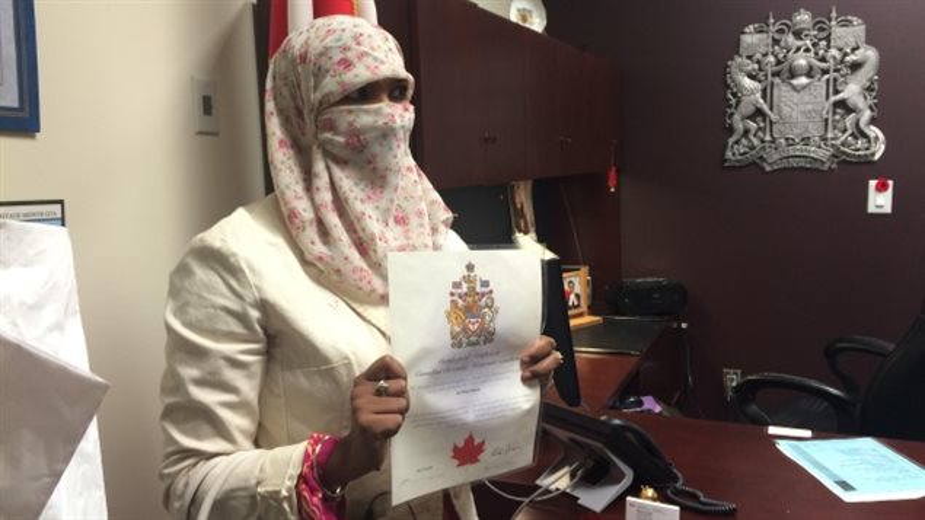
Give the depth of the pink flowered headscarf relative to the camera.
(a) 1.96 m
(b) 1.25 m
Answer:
b
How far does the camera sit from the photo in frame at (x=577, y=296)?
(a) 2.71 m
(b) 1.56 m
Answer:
a
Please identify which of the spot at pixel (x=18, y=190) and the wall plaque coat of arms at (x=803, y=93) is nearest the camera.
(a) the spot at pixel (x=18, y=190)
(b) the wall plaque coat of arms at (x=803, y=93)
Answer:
a
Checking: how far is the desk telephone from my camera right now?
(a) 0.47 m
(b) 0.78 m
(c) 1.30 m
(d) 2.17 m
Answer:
c
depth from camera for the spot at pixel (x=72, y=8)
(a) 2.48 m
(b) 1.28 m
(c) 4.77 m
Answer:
b
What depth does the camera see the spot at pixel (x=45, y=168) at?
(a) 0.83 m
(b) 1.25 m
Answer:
b
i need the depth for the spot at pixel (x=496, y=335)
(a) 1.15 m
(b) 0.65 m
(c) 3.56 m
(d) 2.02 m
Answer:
a
